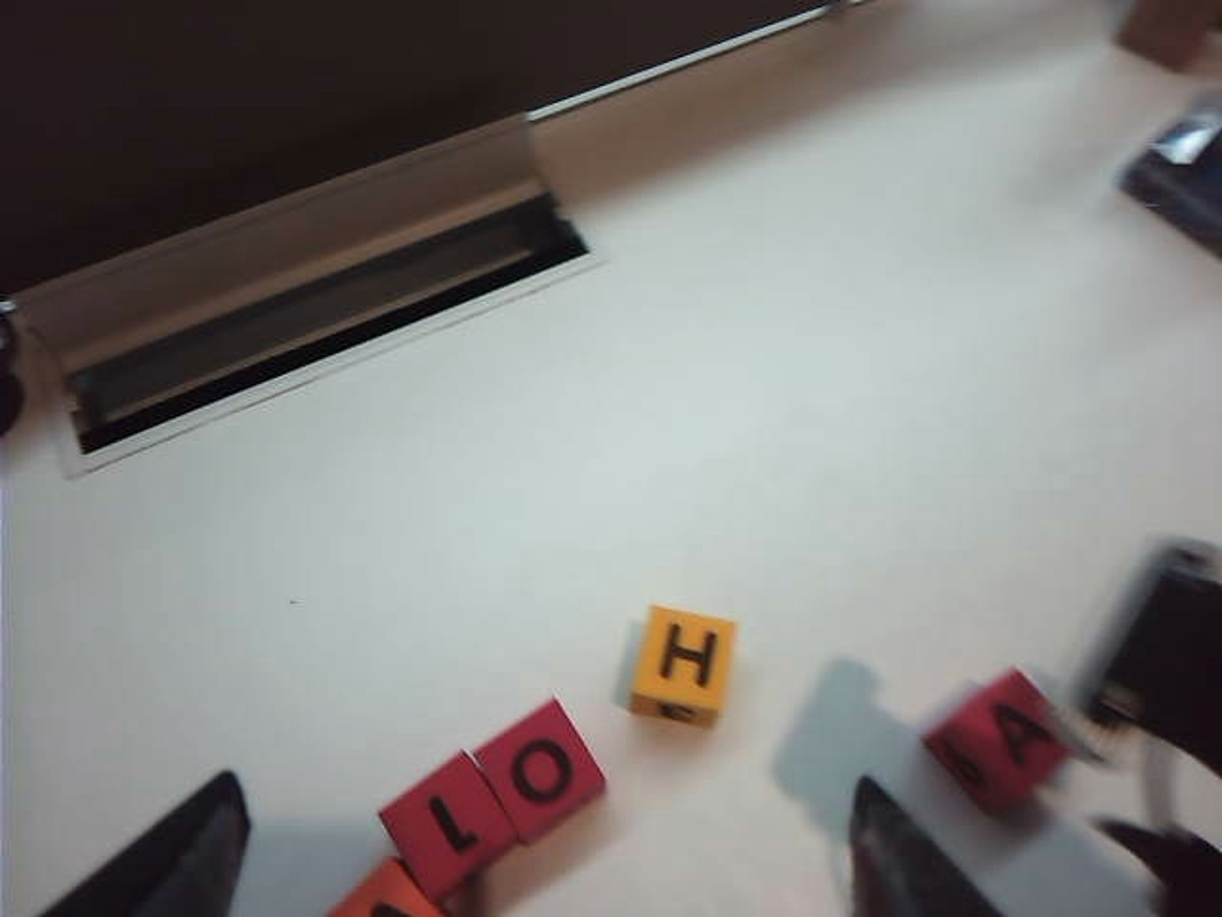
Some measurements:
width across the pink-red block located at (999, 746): 6.5 cm.
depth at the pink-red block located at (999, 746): 45.1 cm.
